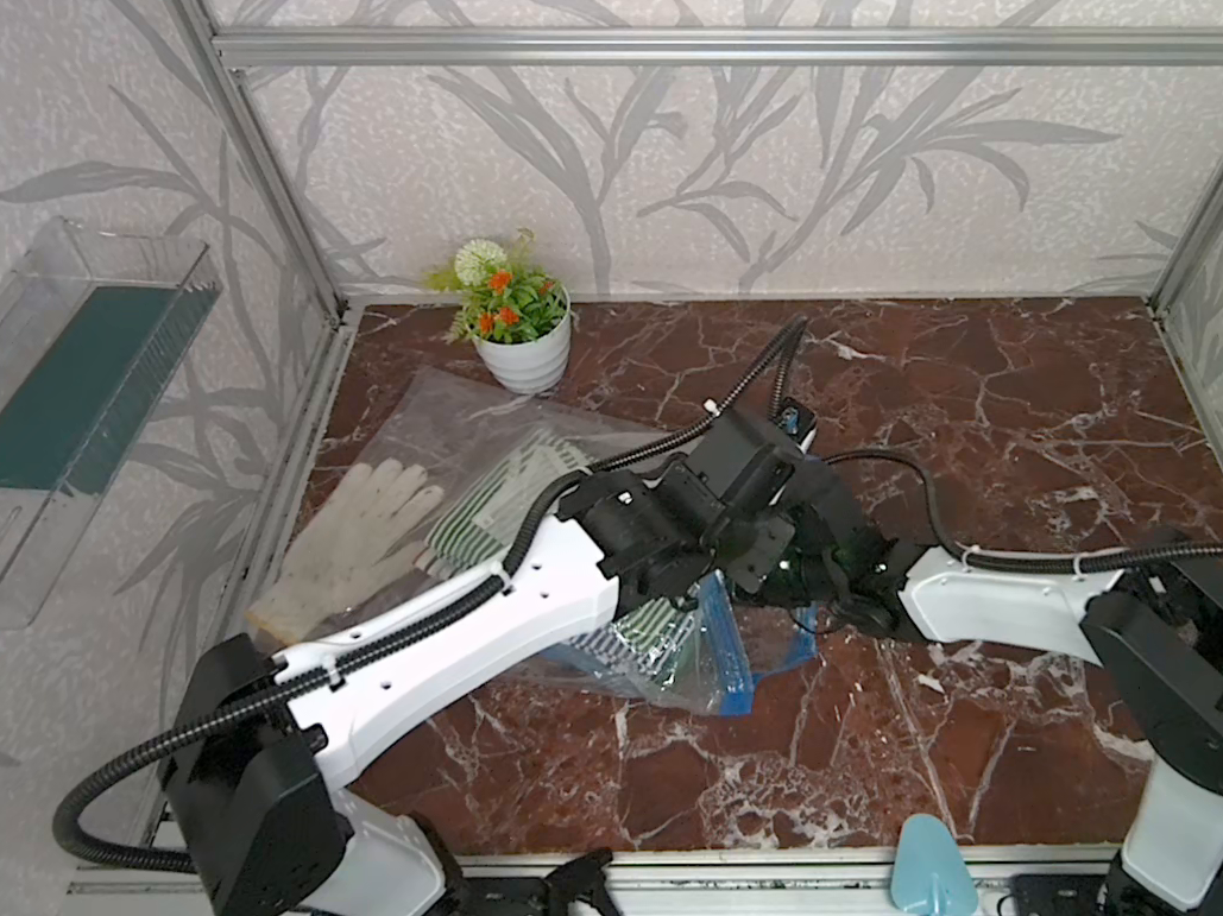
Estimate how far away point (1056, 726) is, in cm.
86.3
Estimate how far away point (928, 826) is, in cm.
80.6
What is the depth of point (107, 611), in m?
0.83
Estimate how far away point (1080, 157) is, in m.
1.11
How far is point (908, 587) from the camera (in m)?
0.66
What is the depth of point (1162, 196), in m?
1.15
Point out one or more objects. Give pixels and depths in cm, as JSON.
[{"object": "white pot with plant", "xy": [515, 313], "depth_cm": 100.4}, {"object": "white work glove", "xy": [374, 505], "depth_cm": 101.6}]
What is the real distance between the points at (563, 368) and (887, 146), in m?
0.50
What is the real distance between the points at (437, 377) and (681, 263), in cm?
36.3
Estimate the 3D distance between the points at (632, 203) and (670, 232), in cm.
6.9
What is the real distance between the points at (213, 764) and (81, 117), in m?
0.64
